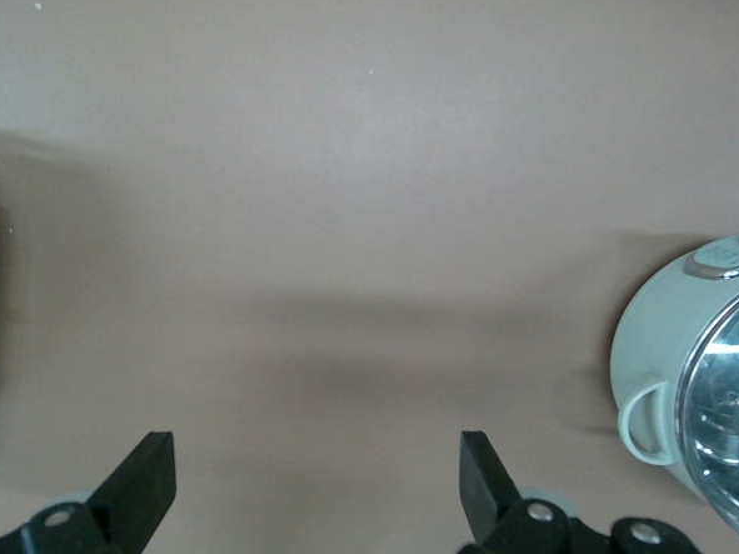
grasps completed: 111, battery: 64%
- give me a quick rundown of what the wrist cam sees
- A mostly bare, plain greyish-beige surface with some soft shadows on it. A pale green pot with a glass lid is partly cut off at the right, and two black gripper fingers come in from the bottom.
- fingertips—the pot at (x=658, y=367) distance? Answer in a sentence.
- It measures 36.8 cm.
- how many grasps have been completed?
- 111 grasps
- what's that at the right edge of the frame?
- a pale mint-green pot with a glass lid
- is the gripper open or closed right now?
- It's open, with a wide gap between the two fingers.
